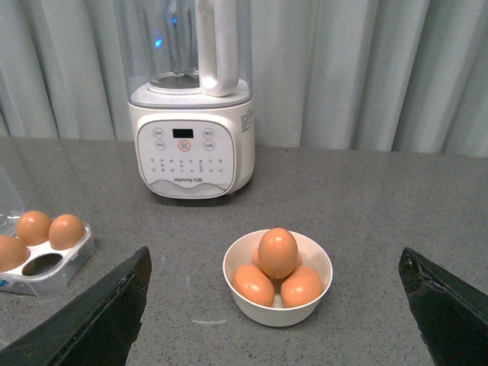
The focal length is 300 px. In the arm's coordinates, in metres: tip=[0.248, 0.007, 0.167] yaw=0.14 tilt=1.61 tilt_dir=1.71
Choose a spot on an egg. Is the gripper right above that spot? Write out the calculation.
Egg: at (66, 230)
Where the gripper would land: below the picture
Offset right in the picture ≈ -0.234 m
Offset up in the picture ≈ 0.228 m
Picture right, in the arm's axes = (cos(yaw), sin(yaw)) = (cos(0.14), sin(0.14)) = (0.990, 0.140)
Picture up, in the arm's axes = (-sin(yaw), cos(yaw)) = (-0.140, 0.990)
Move = offset right × picture right + offset up × picture up = -0.234 × (0.990, 0.140) + 0.228 × (-0.140, 0.990) = (-0.264, 0.193) m
Target = tip + move = (0.248, 0.007) + (-0.264, 0.193) = (-0.016, 0.200) m
Length of the move = √((-0.264)² + 0.193²) = 0.327 m
Lined up (within 0.02 m)? 0.327 ≥ 0.02, so no
